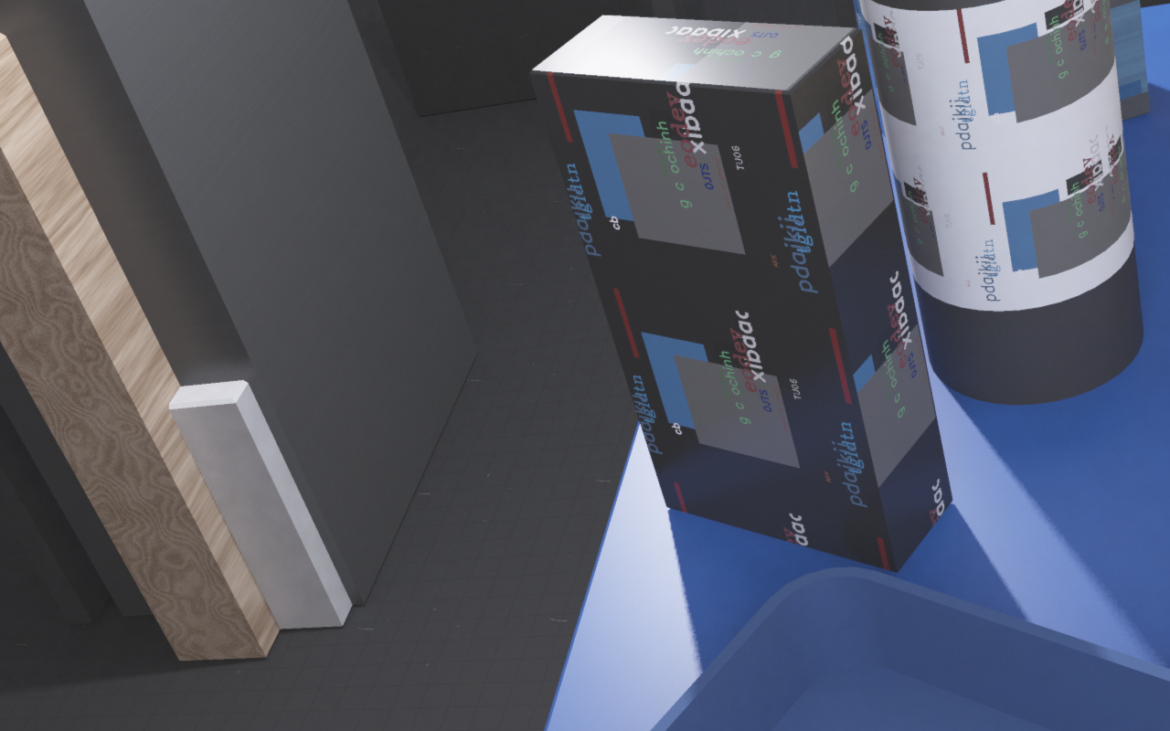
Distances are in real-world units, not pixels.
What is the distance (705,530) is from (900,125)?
0.15 metres

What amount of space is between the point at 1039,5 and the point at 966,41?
0.077 feet

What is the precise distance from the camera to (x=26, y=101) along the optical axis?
1527 millimetres

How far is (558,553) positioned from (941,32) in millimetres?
1386

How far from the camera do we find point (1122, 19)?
2.264ft

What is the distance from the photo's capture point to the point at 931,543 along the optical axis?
53.3 cm

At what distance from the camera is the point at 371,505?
1.90 m

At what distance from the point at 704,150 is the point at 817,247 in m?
0.04

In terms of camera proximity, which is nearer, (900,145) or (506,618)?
(900,145)

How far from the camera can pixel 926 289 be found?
577mm

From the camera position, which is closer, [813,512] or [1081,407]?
[813,512]

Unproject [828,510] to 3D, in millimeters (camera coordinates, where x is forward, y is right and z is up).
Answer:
(528, 77, -46)

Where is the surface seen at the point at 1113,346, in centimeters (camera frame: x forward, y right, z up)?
(57.0, 18.1, 0.6)

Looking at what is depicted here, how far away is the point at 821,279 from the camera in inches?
18.42

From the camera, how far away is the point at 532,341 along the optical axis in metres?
2.23

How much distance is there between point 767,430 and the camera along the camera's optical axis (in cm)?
52.3

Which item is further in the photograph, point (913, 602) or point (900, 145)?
point (900, 145)
